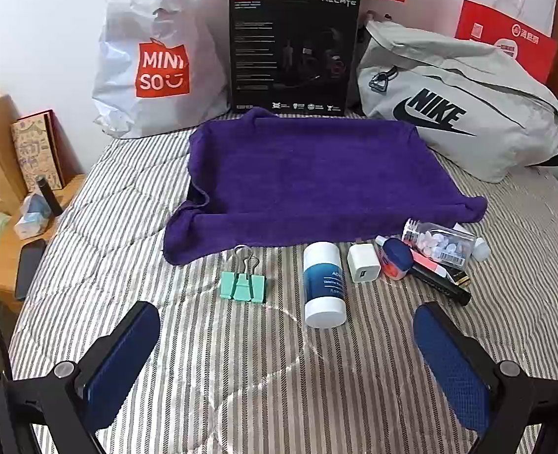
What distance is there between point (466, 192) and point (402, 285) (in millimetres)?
219

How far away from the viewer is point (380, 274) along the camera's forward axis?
0.301 m

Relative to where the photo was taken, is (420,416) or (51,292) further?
(51,292)

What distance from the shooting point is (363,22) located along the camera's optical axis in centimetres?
43.4

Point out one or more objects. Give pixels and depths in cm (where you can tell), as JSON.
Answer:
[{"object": "purple towel", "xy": [317, 181], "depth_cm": 39.3}, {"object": "teal binder clip", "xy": [243, 285], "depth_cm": 27.9}, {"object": "grey Nike bag", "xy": [465, 107], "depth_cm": 37.5}, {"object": "clear pill bottle", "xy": [437, 243]}, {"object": "white charger", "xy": [364, 262], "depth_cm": 28.0}, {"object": "black box", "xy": [295, 53], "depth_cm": 44.1}]

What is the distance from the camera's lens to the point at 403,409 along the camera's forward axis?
20.3 centimetres

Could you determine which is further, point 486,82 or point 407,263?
point 486,82

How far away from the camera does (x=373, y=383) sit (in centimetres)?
22.2

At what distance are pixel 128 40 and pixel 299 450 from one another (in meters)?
0.535

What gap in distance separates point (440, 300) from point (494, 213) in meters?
0.198

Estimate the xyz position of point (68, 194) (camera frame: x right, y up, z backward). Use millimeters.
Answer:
(-548, 80, -648)

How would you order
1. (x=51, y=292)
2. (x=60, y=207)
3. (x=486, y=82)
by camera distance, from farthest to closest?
(x=60, y=207) → (x=486, y=82) → (x=51, y=292)

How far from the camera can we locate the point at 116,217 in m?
0.351

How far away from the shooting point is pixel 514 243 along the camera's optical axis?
0.325 meters

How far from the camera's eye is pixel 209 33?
393 mm

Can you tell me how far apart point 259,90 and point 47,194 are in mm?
528

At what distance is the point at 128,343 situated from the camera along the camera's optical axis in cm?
8.3

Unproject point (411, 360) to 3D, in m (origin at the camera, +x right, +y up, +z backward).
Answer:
(0.117, -0.121, -0.233)
